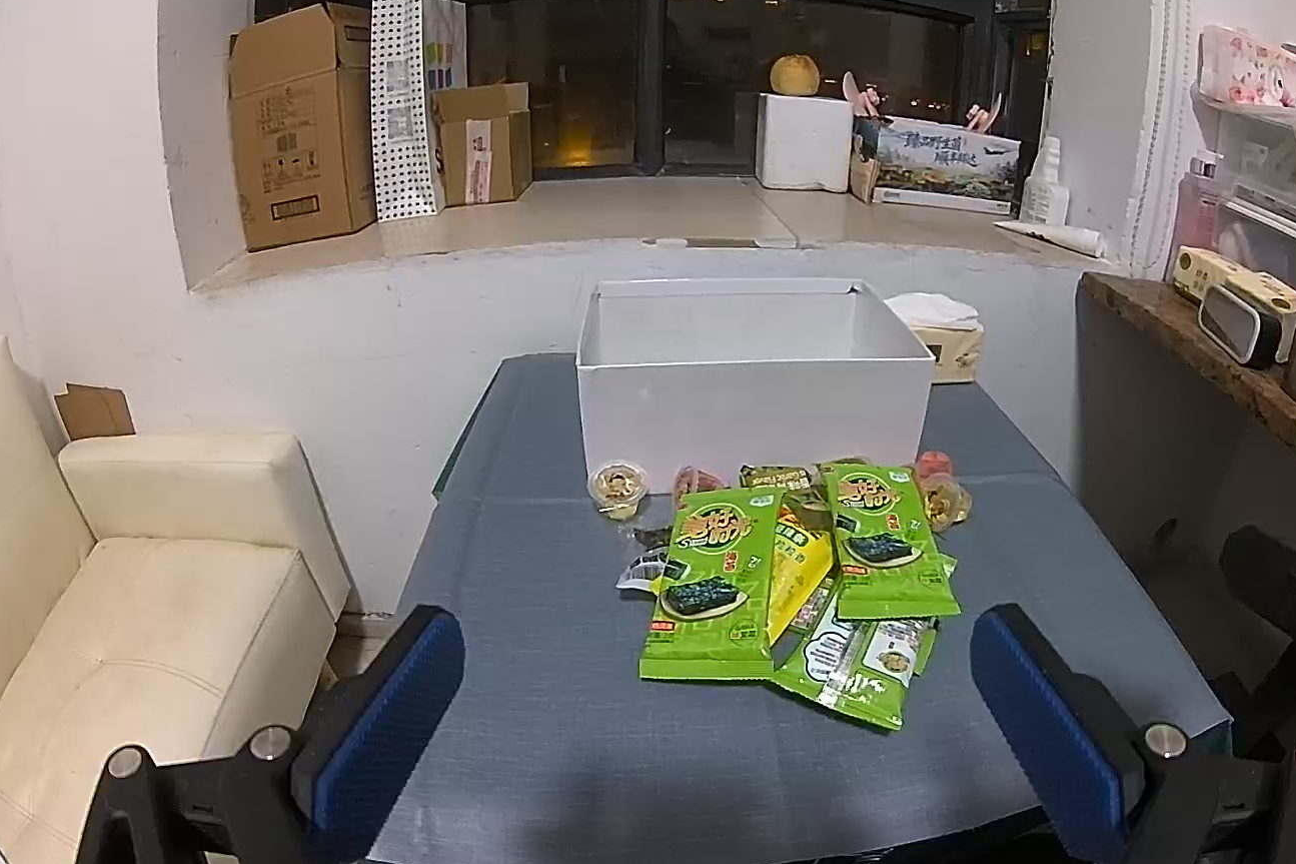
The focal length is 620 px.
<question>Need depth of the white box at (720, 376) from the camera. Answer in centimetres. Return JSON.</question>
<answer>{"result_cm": 46.1}</answer>
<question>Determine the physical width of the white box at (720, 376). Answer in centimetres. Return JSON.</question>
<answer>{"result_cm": 28.1}</answer>
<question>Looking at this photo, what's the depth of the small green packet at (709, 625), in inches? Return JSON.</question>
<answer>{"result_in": 13.8}</answer>
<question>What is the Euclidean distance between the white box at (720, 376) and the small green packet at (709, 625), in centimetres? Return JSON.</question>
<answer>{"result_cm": 19.0}</answer>
